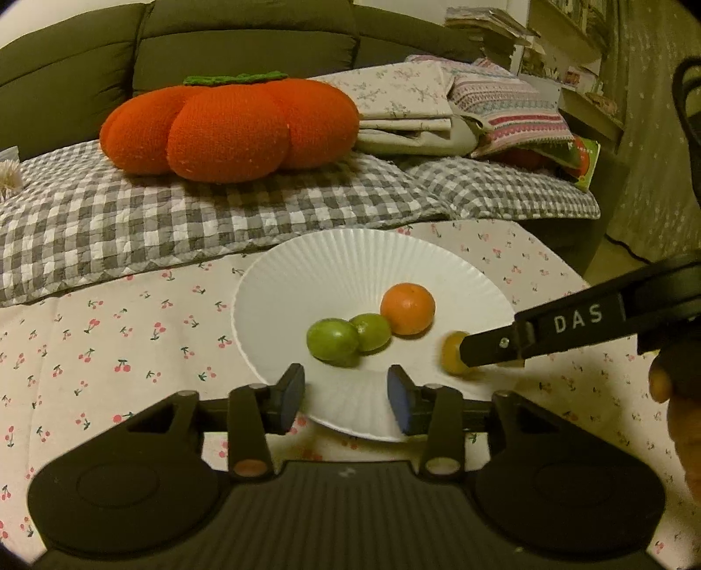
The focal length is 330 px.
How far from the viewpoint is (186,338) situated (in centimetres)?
22.7

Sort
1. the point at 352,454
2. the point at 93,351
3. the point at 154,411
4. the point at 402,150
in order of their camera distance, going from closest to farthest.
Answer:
the point at 154,411
the point at 352,454
the point at 93,351
the point at 402,150

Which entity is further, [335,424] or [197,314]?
[197,314]

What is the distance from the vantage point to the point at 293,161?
0.338 m

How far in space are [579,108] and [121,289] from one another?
1.767 meters

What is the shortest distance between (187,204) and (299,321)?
0.183m

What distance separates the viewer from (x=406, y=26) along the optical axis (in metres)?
0.744

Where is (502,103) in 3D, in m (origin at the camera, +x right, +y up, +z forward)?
(0.331, 0.405, 0.546)

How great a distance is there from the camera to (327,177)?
386 millimetres

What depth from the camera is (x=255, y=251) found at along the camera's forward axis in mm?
317

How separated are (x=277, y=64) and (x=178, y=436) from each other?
84.8 centimetres

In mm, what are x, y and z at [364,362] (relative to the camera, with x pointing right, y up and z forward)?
(14, -49, 232)

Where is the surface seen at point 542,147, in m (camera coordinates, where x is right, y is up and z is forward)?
(0.445, 0.334, 0.585)

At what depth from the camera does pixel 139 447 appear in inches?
2.29

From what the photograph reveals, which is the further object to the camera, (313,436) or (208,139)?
(208,139)

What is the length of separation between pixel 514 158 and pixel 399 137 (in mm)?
301

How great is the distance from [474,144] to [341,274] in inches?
18.22

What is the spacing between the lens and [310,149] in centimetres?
33.2

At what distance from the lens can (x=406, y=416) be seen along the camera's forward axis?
0.333ft

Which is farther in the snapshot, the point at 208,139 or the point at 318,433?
the point at 208,139

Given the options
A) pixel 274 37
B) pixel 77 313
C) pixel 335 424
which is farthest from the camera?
pixel 274 37

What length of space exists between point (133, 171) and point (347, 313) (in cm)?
28.0

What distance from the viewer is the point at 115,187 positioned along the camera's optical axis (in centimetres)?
28.8
